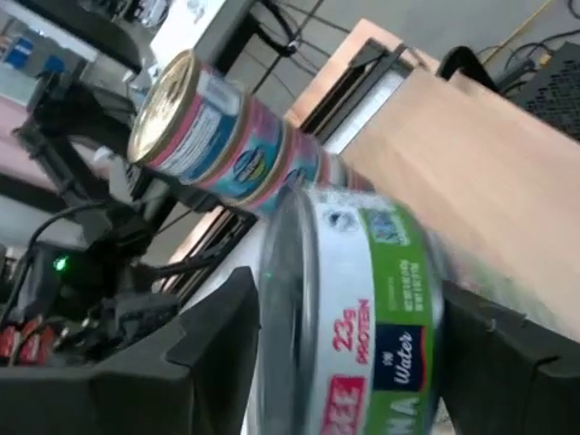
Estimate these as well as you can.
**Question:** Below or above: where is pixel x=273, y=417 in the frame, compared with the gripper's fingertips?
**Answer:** below

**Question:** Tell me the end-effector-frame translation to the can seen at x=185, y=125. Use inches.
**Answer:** 3.3 to the left, then 1.0 up, then 6.1 forward

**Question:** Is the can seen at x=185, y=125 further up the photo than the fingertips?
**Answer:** yes

